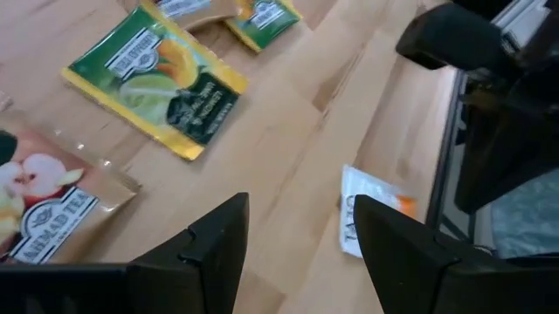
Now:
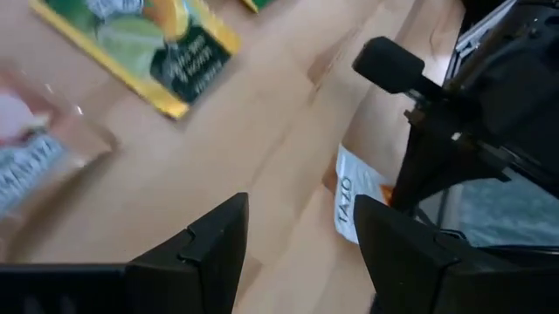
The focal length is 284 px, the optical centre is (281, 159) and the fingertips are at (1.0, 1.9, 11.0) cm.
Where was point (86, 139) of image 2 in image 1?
[113, 188]
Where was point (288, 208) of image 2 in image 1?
[306, 237]
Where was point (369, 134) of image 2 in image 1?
[383, 152]
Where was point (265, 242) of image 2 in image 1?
[286, 273]
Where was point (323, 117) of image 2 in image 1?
[334, 140]
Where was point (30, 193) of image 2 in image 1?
[65, 240]
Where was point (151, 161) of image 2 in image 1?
[171, 202]
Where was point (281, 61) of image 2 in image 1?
[287, 94]
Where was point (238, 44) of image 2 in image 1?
[245, 84]
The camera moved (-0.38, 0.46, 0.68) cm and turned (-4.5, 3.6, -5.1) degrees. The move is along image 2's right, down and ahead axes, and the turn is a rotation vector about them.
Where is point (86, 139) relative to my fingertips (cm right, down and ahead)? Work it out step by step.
Match in image 1: (113, 188)
Lens distortion: small
With the camera's turn undone = (113, 188) rotated by (4.5, -3.6, 5.1) degrees = (87, 150)
Parallax in y = 150 - 139 = 11 px
Pixels from centre = 150 - 159 = -9 px
Depth = (focal length · move down - pixels from centre · move ahead) / parallax = (284 · 0.46 - (-9) · 0.68) / 11 = (130.64 - (-6.12)) / 11 = 136.76 / 11 = 12.4 cm
Right of the camera = (x - centre x) · depth / focal length = (86 - 281) · 12.4 / 284 = -8.5 cm
Down from the camera = (y - centre y) · depth / focal length = (139 - 159) · 12.4 / 284 = -0.9 cm
From the fingertips = (right, down, depth) - fingertips = (-8.5, -0.9, 12.4) - (1.0, 1.9, 11.0) = (-9.5, -2.8, 1.4) cm
Would the fingertips close on that exact spot? no
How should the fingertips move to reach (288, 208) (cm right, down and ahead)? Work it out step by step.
Match in image 1: (306, 237)
Lens distortion: small
With the camera's turn undone = (306, 237) rotated by (4.5, -3.6, 5.1) degrees = (282, 214)
Parallax in x = 282 - 288 = -6 px, too small to triangulate
Depth ≈ 18.4 cm
Right of the camera = (x - centre x) · depth / focal length = (288 - 281) · 18.4 / 284 = 0.5 cm
Down from the camera = (y - centre y) · depth / focal length = (208 - 159) · 18.4 / 284 = 3.2 cm
From the fingertips = (right, down, depth) - fingertips = (0.5, 3.2, 18.4) - (1.0, 1.9, 11.0) = (-0.5, 1.3, 7.4) cm
Would the fingertips close on that exact spot? no
